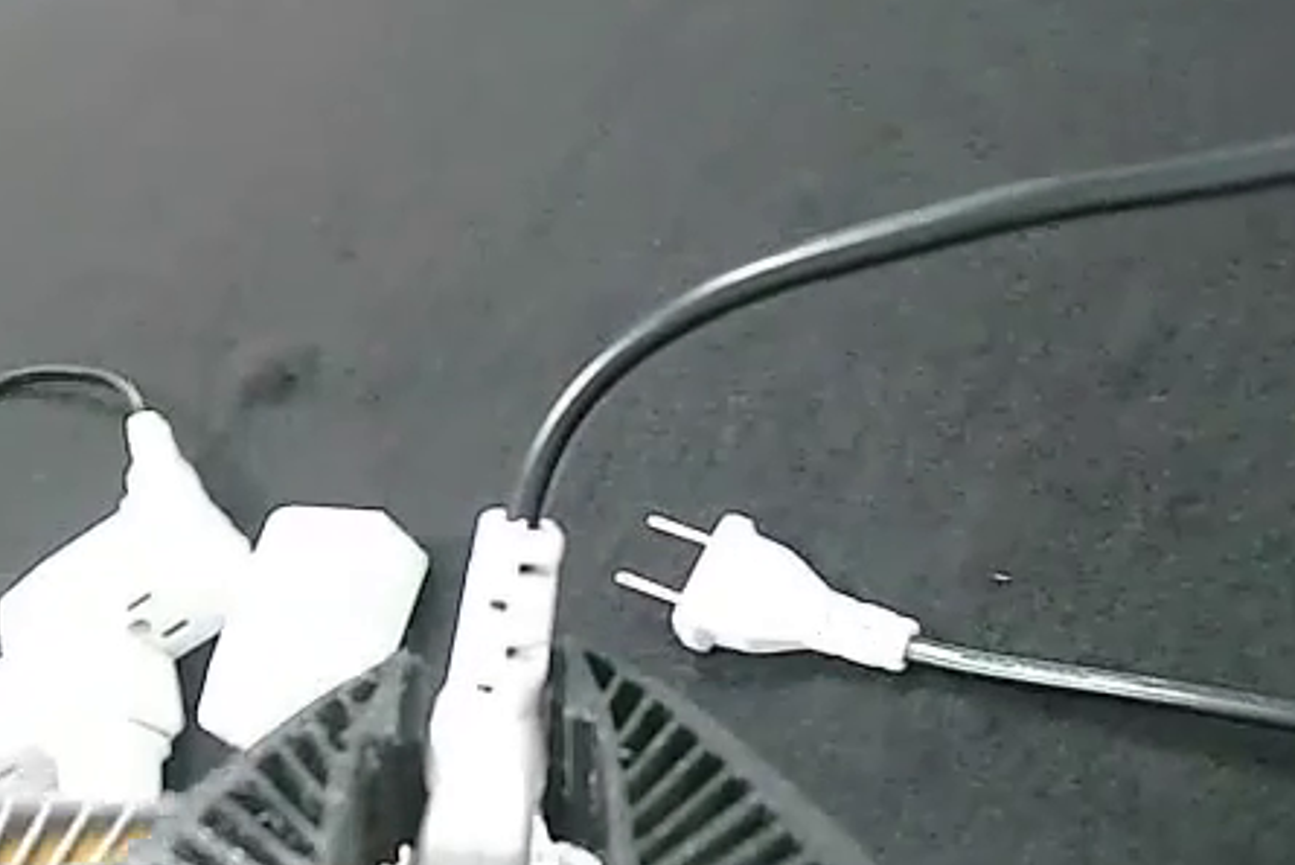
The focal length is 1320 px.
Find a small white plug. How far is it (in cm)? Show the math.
Pixel: (752, 595)
Endpoints: (739, 651), (798, 555)
Size in pixels = sqrt((798 - 739)^2 + (651 - 555)^2) = 113 px
Actual size: about 2.1 cm
Distance = focal length * actual size / size in pixels = 1320 * 2.1 / 113 = 24.5 cm
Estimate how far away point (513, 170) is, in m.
0.350
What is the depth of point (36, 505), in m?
0.358
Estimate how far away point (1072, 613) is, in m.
0.214
